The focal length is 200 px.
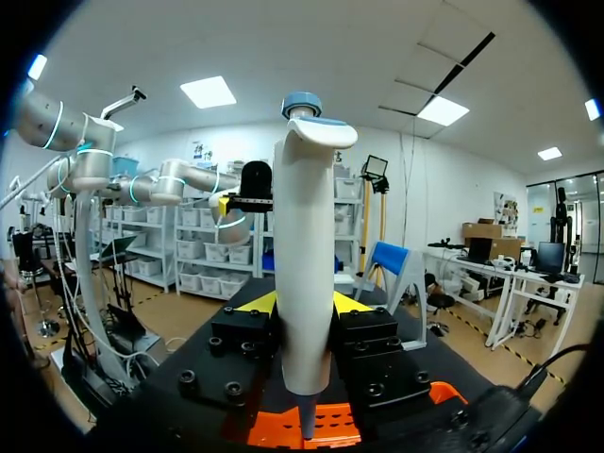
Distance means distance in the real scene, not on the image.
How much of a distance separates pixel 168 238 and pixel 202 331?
2765 millimetres

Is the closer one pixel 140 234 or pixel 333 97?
pixel 333 97

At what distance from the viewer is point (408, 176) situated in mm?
2768

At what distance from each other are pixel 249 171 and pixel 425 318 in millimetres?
542

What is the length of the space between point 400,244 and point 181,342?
2979mm

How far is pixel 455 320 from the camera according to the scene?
1.656 meters

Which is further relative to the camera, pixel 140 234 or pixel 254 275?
pixel 140 234

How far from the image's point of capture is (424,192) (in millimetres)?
2768

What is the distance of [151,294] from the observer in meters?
1.967

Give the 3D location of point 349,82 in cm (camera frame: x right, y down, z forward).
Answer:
(47.9, -153.0, 177.6)

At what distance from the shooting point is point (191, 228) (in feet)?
7.324

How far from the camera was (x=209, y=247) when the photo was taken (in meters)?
2.245

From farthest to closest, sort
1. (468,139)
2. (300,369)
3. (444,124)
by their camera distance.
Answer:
(468,139) > (444,124) > (300,369)

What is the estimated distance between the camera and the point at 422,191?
108.99 inches

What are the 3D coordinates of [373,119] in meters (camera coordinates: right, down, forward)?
(0.982, -1.494, 2.536)

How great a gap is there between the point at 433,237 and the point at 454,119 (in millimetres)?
1876

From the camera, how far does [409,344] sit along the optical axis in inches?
15.38
